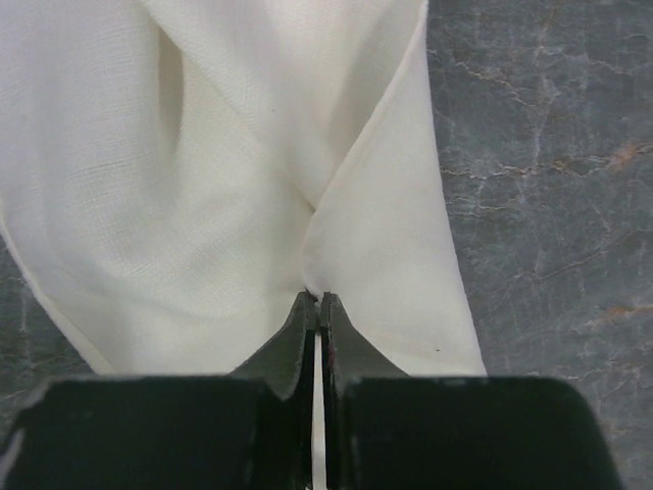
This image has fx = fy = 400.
Question: Estimate depth: the spot at pixel column 309, row 144. Measure in centimeters. Number only.
Answer: 15.8

Question: Need to know if the spot at pixel column 240, row 344 is further from the camera than the spot at pixel column 630, row 206. Reply YES or NO.
Answer: NO.

Question: Estimate how far from the lens the spot at pixel column 126, row 127 is. Measure in centimeters. Number only.
Answer: 13.4

Question: Estimate how far from the lens the spot at pixel column 107, row 321 is. Measure in centimeters. Number only.
Answer: 16.1

Question: Check if the spot at pixel column 412, row 435 is closer to camera than the spot at pixel column 464, row 72. Reply YES or NO.
Answer: YES.

Question: How far apart, point to point, are the spot at pixel column 464, row 72 and the spot at pixel column 107, row 321, in centimeters? Number only.
Answer: 19.9

